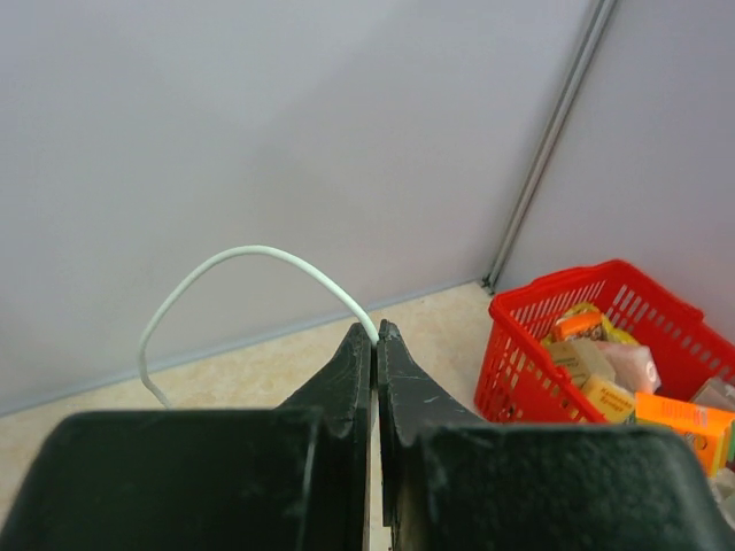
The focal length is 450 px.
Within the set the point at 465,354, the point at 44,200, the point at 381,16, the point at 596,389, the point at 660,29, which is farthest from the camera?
the point at 465,354

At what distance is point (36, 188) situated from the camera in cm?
51.1

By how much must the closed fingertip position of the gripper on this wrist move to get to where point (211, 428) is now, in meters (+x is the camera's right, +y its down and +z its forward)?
(-0.013, -0.008, -0.116)

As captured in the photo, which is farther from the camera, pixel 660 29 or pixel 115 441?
pixel 660 29

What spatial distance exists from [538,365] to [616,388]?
14.2cm

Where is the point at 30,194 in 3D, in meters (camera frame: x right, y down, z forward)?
(-0.396, -0.094, 0.512)

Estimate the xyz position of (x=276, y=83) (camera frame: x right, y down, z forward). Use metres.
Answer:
(-0.124, -0.247, 0.570)

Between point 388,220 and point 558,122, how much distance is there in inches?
14.82

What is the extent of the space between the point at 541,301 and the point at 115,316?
657mm

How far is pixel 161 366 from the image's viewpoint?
759mm

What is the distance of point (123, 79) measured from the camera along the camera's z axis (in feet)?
1.60

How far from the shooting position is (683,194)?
697mm

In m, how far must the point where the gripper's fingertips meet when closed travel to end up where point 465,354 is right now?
0.77

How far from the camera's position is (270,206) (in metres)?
0.68

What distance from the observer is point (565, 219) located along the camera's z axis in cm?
90.1

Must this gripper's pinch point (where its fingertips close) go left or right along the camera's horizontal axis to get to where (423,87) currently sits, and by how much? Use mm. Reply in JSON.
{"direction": "right", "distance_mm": 75}

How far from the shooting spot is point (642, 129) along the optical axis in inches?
28.83

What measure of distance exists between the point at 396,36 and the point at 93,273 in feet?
1.73

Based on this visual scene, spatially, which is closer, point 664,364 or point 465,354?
point 664,364

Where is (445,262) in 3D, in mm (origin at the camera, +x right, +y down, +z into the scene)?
(158, -31, 990)

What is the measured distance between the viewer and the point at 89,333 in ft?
2.17

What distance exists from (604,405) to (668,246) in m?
0.30

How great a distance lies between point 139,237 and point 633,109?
2.603 ft

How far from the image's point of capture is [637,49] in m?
0.71

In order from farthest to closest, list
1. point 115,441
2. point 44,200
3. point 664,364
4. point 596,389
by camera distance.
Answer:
1. point 664,364
2. point 596,389
3. point 44,200
4. point 115,441

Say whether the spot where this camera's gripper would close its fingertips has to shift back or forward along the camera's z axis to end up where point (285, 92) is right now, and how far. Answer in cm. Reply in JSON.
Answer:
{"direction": "forward", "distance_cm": 43.4}

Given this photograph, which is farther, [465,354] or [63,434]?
[465,354]
